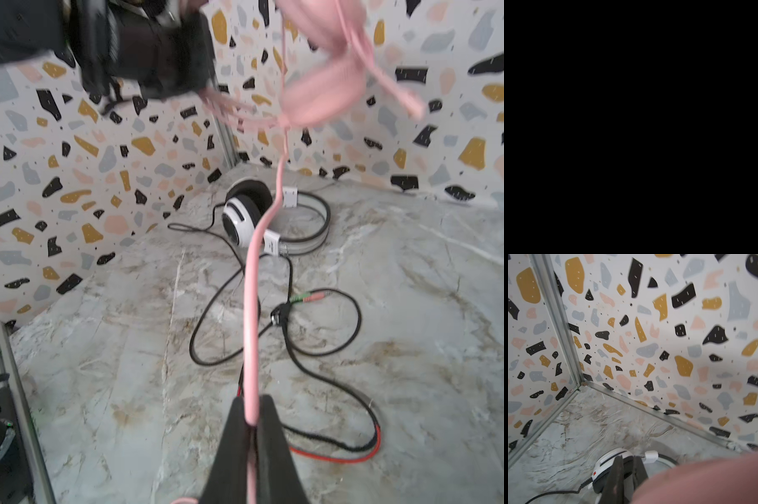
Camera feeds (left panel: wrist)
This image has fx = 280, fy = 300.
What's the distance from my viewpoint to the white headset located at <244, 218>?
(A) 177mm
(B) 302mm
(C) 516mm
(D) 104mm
C
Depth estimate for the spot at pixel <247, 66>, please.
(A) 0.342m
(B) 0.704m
B
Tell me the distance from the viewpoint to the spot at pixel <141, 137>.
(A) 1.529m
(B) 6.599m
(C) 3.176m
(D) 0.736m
D
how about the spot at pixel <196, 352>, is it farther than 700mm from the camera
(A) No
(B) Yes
A
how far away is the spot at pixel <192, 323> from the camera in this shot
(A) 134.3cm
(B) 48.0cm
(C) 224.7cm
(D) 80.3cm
B
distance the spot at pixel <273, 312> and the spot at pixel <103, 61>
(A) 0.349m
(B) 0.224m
A
